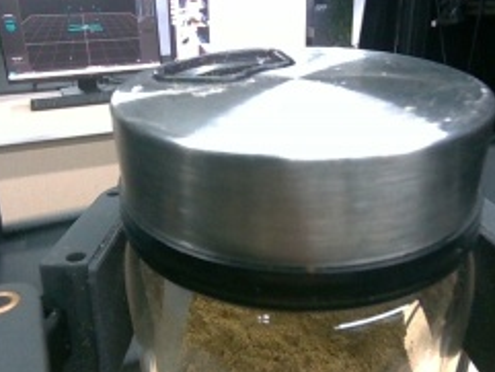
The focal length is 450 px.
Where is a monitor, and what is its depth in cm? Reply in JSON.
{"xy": [77, 27], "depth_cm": 171.3}
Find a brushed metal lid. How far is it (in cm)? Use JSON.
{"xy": [300, 167], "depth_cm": 5.1}
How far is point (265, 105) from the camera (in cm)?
6.2
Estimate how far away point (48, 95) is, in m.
1.72
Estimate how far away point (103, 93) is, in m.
1.71
